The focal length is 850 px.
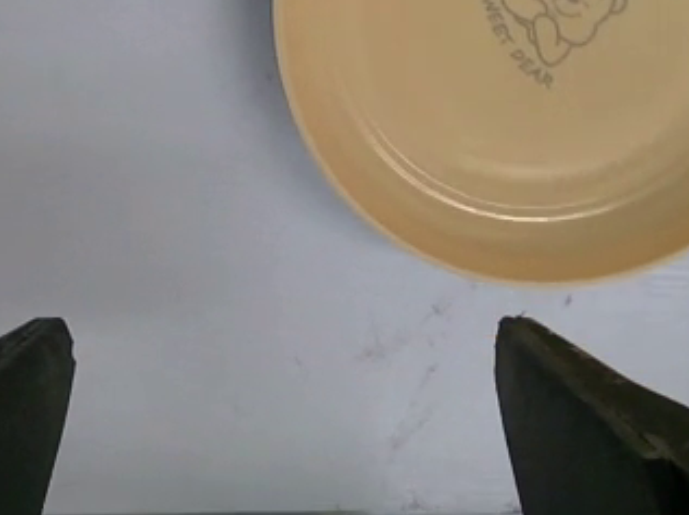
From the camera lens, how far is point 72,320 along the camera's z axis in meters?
0.344

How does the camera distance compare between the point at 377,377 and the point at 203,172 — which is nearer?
the point at 203,172

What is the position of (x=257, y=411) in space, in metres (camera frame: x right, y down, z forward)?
(-0.039, 0.068, 0.374)

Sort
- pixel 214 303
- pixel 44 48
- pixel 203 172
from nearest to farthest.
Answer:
1. pixel 44 48
2. pixel 203 172
3. pixel 214 303

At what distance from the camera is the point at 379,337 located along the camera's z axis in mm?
363

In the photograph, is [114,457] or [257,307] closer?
[257,307]

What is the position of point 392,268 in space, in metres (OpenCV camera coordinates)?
(0.019, 0.004, 0.348)

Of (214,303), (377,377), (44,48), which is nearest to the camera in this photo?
(44,48)

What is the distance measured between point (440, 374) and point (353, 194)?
11.7cm

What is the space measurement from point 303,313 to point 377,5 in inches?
5.20

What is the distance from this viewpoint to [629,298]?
1.206 ft

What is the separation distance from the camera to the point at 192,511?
0.397 metres

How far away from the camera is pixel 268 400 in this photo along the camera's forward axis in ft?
1.220

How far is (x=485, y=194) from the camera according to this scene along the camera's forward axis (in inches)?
12.40

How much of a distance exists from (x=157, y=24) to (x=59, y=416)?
18.6 centimetres

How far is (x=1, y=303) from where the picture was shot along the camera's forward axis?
1.103 feet

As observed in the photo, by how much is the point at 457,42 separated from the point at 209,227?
0.117 m

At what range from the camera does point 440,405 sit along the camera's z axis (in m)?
0.383

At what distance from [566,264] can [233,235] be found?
0.127m

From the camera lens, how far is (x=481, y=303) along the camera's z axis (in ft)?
1.182

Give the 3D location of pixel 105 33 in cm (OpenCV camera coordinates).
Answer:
(-8.4, -7.8, 29.3)

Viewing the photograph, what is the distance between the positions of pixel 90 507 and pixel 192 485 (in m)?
0.049

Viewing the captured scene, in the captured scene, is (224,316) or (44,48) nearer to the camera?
(44,48)
